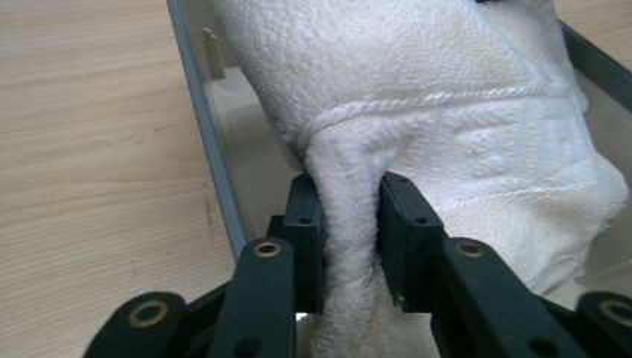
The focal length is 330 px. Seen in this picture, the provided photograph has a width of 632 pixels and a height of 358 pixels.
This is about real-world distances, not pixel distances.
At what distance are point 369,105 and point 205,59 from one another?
177 mm

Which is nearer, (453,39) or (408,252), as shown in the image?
(408,252)

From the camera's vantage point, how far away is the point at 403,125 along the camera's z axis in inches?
4.29

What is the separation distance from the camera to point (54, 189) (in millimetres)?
193

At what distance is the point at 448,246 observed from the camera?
7.2 centimetres

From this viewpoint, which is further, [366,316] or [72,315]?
[72,315]

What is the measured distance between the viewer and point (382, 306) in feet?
0.304

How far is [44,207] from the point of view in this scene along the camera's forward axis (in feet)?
0.610

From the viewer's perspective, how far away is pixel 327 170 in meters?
0.092

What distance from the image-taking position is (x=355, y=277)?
0.091 meters

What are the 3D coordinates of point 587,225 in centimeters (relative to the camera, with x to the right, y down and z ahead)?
(12.2, 2.1, 14.5)

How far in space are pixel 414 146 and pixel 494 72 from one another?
0.167 feet

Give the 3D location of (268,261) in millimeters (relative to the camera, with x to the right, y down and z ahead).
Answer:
(-10, 17, 67)

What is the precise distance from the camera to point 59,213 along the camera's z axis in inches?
7.28

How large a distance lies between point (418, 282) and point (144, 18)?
32.7cm

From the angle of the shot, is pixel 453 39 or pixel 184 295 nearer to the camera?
pixel 453 39

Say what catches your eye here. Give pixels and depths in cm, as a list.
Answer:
- towel (448, 113): 12.2 cm

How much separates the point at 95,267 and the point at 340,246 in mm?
150
